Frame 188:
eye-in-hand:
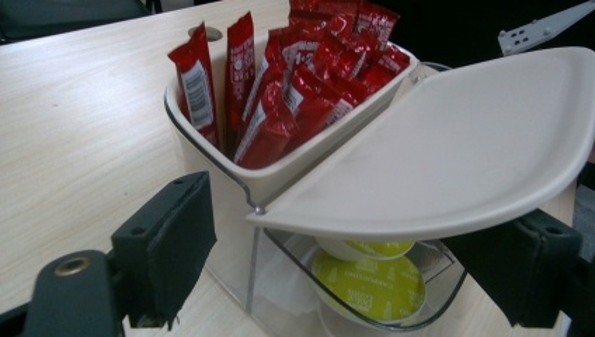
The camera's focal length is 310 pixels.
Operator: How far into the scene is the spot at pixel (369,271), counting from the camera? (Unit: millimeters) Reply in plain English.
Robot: Close to 145 mm.
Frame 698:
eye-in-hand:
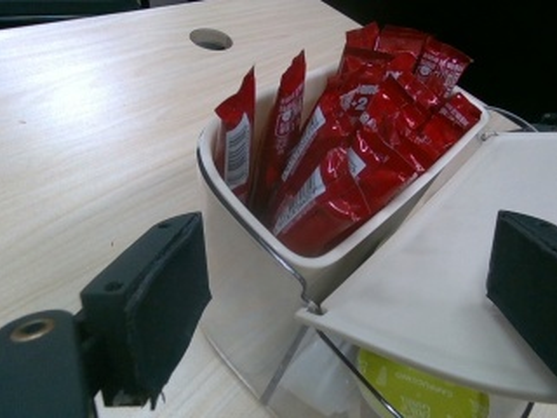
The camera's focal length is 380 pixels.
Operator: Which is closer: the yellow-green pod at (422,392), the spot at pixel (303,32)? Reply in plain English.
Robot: The yellow-green pod at (422,392), by the look of it.
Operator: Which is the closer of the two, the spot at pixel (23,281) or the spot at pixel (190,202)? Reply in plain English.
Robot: That would be the spot at pixel (23,281).
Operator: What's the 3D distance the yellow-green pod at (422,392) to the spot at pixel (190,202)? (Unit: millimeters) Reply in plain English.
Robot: My estimate is 209 mm.
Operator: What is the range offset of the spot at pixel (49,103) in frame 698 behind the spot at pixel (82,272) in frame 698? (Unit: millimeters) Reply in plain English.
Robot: The spot at pixel (49,103) in frame 698 is 89 mm farther back.
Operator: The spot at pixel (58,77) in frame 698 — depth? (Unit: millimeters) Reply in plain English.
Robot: The camera is 355 mm from the spot at pixel (58,77) in frame 698.
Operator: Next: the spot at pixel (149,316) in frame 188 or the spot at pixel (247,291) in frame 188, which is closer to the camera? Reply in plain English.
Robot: Going with the spot at pixel (149,316) in frame 188.
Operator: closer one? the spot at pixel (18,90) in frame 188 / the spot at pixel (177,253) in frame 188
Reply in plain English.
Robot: The spot at pixel (177,253) in frame 188, by the look of it.
